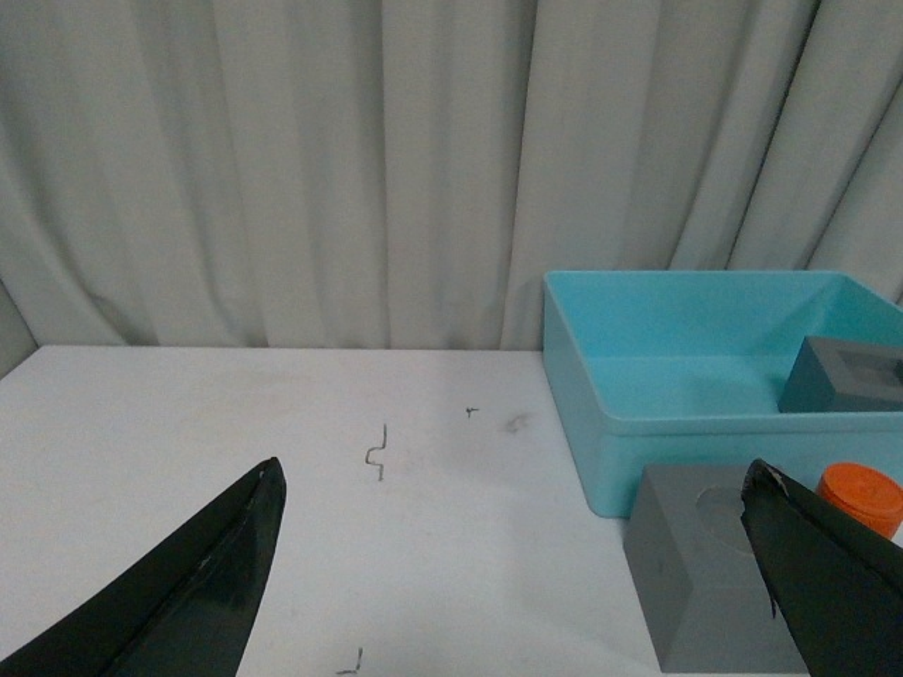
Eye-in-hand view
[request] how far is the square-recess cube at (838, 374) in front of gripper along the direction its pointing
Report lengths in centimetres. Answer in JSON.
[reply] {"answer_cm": 29.2}
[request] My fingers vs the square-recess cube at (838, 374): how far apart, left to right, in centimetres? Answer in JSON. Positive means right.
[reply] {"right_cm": 29.7}
